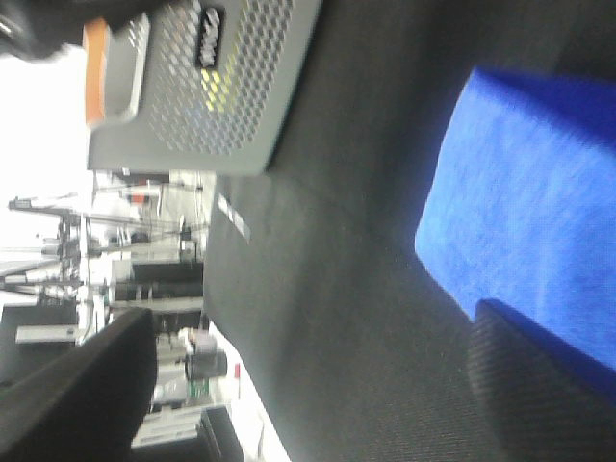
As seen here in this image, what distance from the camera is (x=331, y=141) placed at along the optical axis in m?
0.387

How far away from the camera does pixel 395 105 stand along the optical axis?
1.049 feet

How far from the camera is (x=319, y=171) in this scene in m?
0.402

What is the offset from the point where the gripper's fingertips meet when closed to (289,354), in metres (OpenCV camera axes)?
(-0.017, 0.096, 0.316)

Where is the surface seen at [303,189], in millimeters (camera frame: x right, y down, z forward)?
(-4, -22, 425)

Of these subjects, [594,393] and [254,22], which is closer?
[594,393]

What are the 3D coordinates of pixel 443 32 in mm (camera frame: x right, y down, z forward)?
(79, -107, 284)

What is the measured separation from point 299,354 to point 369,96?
0.225 meters

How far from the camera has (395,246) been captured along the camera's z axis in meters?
0.313

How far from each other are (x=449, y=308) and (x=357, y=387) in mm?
110

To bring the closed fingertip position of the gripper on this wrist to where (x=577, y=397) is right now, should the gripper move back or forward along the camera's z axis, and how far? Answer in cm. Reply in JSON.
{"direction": "back", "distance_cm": 4.3}

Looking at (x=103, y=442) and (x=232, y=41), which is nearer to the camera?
(x=103, y=442)

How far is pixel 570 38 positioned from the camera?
21.5 cm

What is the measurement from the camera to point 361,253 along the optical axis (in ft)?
1.132

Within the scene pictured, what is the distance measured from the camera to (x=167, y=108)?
0.388 meters

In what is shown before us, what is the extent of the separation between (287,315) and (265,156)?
0.155 meters

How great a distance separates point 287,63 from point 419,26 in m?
0.146

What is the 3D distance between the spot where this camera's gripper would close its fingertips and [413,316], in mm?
190

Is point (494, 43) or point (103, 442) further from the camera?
point (494, 43)

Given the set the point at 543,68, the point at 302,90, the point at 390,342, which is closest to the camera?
the point at 543,68

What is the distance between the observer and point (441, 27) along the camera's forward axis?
0.936 feet

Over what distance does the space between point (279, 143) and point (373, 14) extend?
0.539 feet

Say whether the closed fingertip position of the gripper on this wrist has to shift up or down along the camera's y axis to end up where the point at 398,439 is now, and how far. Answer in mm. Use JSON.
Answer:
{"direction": "down", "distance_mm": 109}

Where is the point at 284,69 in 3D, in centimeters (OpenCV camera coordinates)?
(-2.1, -12.6, 42.1)

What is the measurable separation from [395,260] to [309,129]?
158 mm

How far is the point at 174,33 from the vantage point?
1.165 ft

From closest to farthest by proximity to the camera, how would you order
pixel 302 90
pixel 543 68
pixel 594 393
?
pixel 594 393 < pixel 543 68 < pixel 302 90
